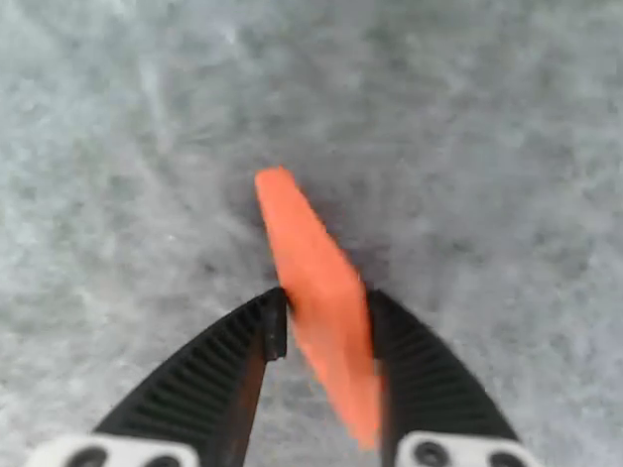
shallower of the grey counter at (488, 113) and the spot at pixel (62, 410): The grey counter at (488, 113)
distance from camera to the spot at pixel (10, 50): 4.1 inches
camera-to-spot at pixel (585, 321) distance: 4.9 inches
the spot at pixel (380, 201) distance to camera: 4.5 inches
